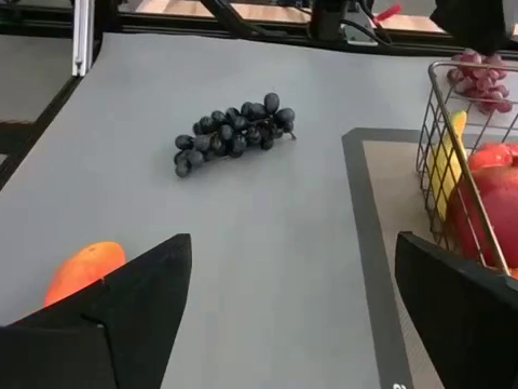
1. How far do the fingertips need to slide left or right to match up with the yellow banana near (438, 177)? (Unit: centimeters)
Right by 14.3 centimeters
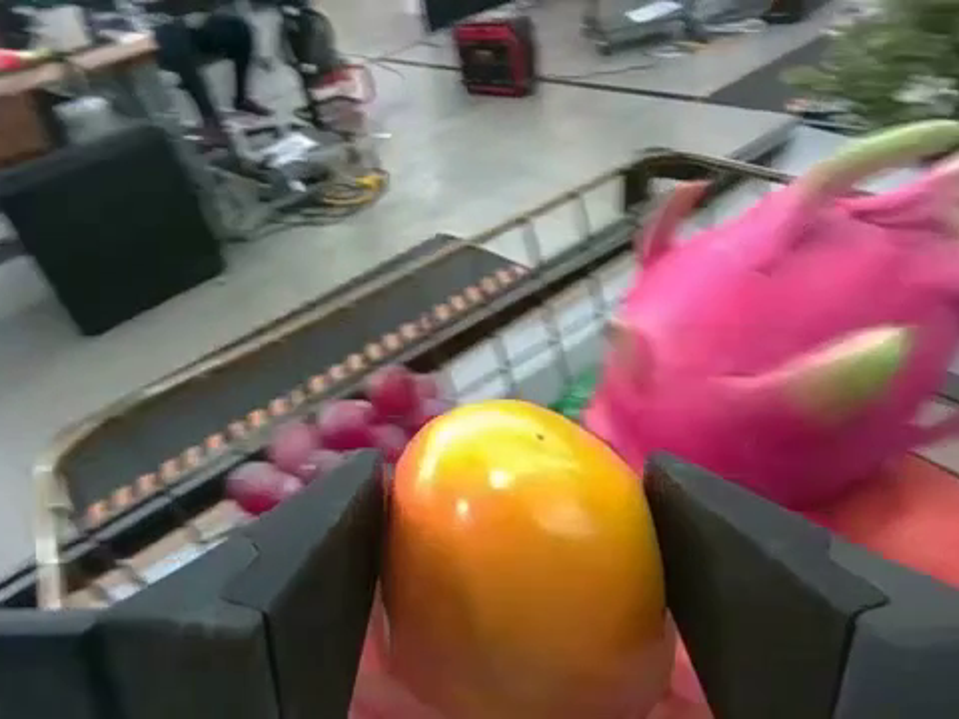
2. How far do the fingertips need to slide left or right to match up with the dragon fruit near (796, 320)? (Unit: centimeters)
Right by 7.6 centimeters
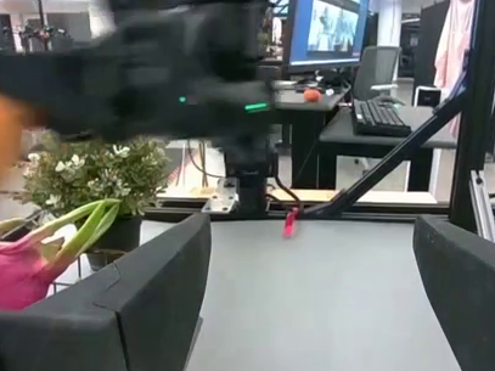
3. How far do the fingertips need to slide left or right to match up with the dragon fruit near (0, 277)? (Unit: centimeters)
Left by 21.3 centimeters
